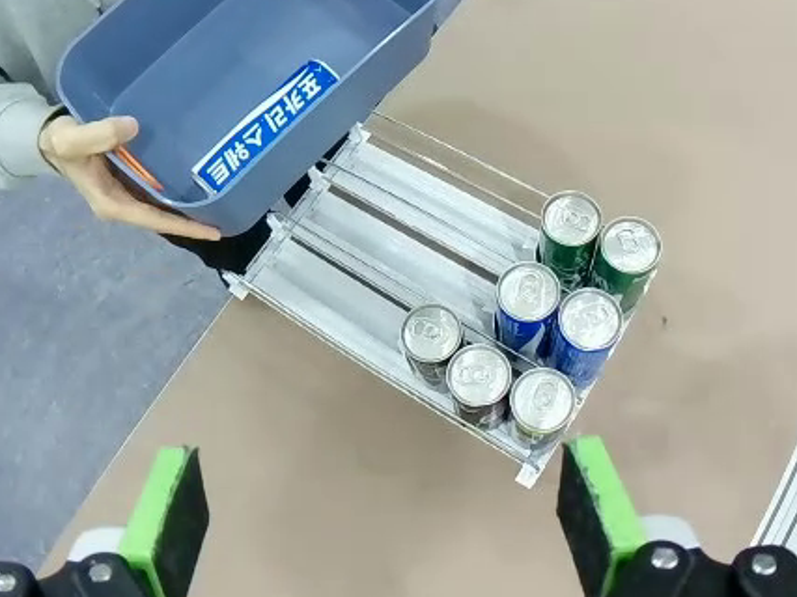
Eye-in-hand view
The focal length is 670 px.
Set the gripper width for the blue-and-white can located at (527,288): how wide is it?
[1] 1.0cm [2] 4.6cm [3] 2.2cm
2

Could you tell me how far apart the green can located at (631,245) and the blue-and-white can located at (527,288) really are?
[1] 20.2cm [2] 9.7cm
2

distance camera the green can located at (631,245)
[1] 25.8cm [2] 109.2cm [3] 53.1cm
3

